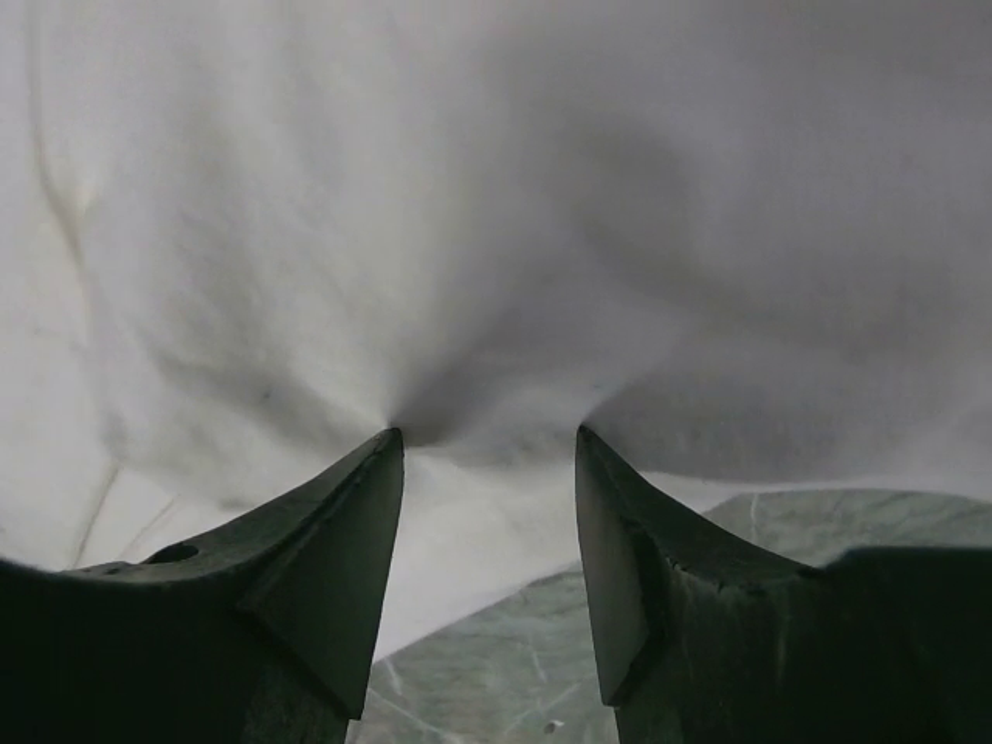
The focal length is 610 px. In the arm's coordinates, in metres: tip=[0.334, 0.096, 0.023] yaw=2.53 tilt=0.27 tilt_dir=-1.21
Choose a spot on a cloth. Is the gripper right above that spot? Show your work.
Cloth: pixel (304, 225)
Where the gripper would land: (492, 427)
Offset right in the image: about -0.041 m
Offset up in the image: about 0.051 m
Image right, in the arm's axes = (cos(yaw), sin(yaw)) = (cos(2.53), sin(2.53)) = (-0.819, 0.574)
Image up, in the arm's axes = (-sin(yaw), cos(yaw)) = (-0.574, -0.819)
Move = offset right * image right + offset up * image up = -0.041 * (-0.819, 0.574) + 0.051 * (-0.574, -0.819) = (0.004, -0.065) m
Goal = tip + move = (0.334, 0.096) + (0.004, -0.065) = (0.338, 0.031) m
Length of the move = sqrt(0.004^2 + (-0.065)^2) = 0.065 m
Lined up (within 0.02 m)? 0.065 >= 0.02, so no
